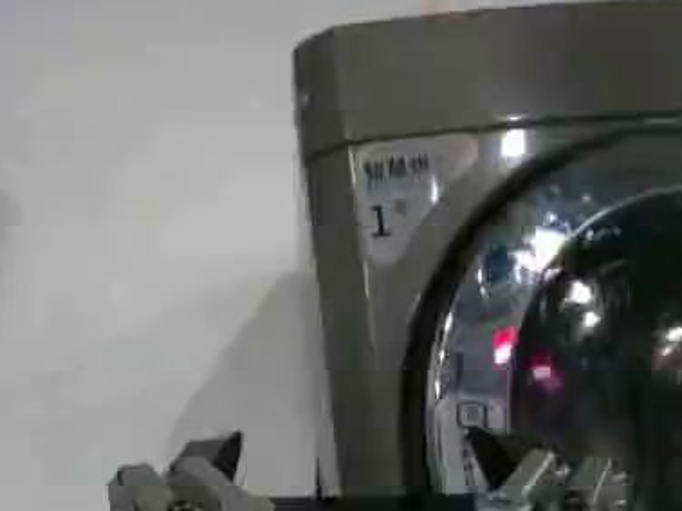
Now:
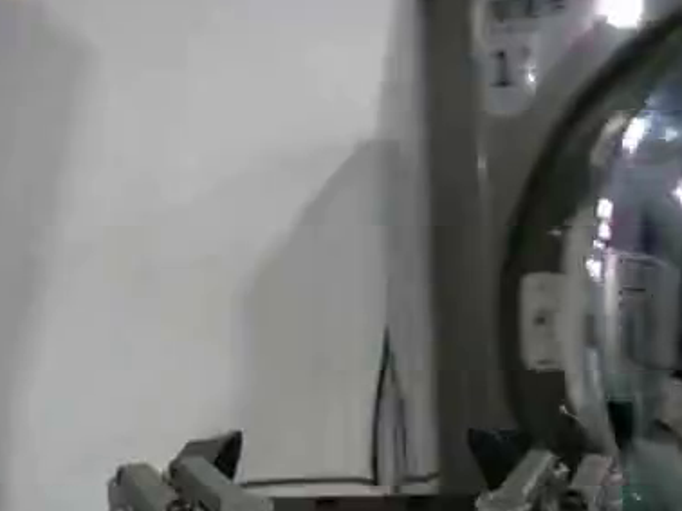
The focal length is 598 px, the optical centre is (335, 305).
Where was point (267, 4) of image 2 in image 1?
[188, 155]
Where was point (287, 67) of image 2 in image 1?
[209, 210]
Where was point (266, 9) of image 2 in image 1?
[186, 160]
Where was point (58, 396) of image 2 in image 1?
out of view
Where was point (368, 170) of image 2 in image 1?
[292, 302]
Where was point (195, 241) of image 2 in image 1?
[121, 382]
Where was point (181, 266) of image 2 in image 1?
[106, 409]
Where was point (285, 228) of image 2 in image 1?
[213, 364]
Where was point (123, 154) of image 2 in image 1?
[46, 300]
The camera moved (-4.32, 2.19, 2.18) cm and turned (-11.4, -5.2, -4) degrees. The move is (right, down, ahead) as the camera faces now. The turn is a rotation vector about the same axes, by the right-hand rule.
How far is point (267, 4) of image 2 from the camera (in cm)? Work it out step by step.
In image 1: (188, 155)
Lens distortion: small
Without the rotation = (188, 155) rotated by (11.4, 5.2, 4) degrees = (251, 15)
Disparity in x = 251 - 267 = -16 px
Pixels from centre = 251 - 335 = -84 px
Depth = (focal length · move right - pixels from centre · move ahead) / disparity = (598 · (-4.32) - (-84) · 2.18) / (-16) = (-2583.36 - (-183.12)) / (-16) = -2400.24 / (-16) = 150.0 cm
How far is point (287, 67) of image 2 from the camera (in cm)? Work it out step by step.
In image 1: (209, 210)
Lens distortion: small
Without the rotation = (209, 210) rotated by (11.4, 5.2, 4) degrees = (271, 78)
Disparity in x = 271 - 287 = -16 px
Pixels from centre = 271 - 335 = -64 px
Depth = (focal length · move right - pixels from centre · move ahead) / disparity = (598 · (-4.32) - (-64) · 2.18) / (-16) = (-2583.36 - (-139.52)) / (-16) = -2443.84 / (-16) = 152.7 cm
